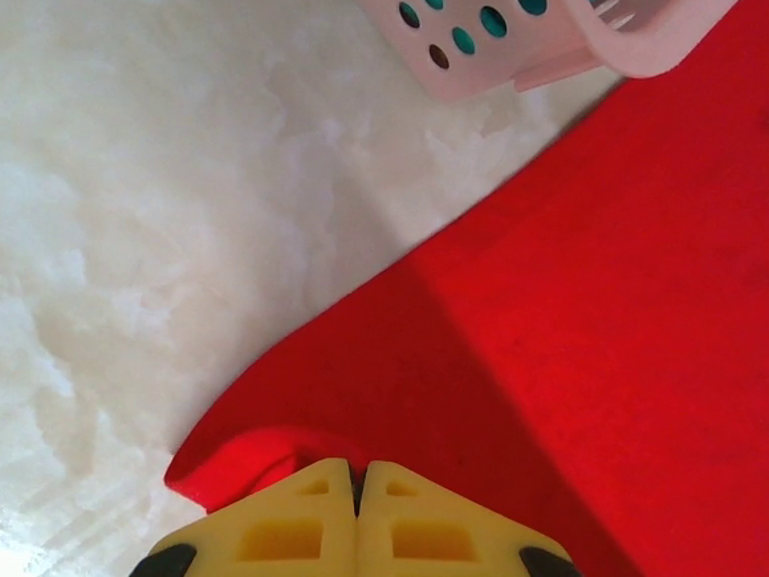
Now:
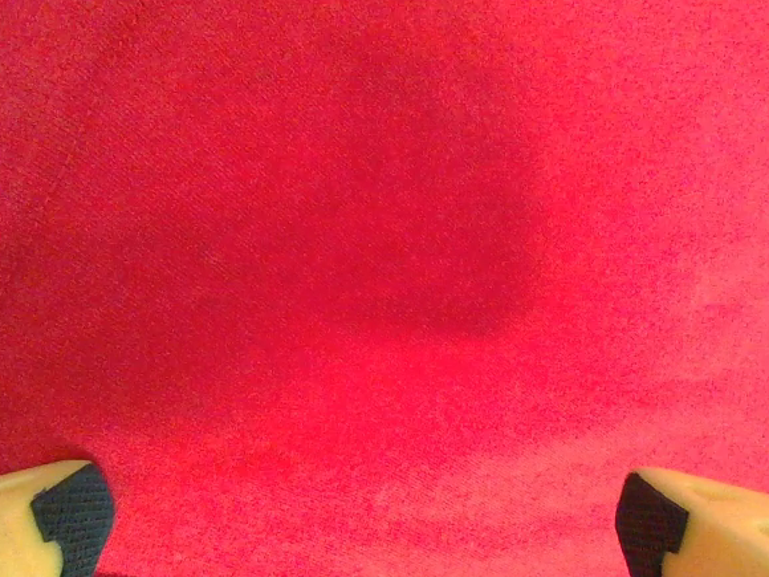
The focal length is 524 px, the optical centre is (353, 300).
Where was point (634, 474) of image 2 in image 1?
on the gripper
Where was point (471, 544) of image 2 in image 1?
out of view
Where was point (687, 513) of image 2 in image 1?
on the gripper
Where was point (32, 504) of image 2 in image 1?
on the gripper
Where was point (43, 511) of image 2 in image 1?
on the gripper
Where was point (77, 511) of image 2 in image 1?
on the gripper
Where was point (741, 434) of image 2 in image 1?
out of view
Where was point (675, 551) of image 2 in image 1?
on the gripper
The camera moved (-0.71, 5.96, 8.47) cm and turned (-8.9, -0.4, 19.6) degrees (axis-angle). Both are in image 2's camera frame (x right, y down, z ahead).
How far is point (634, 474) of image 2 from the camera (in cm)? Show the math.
Same point in image 1: it moves with the camera, so can't triangulate
Estimated depth ≈ 9.0 cm
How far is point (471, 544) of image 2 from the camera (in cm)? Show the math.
Same point in image 1: out of view, so can't triangulate
Estimated depth ≈ 12.0 cm
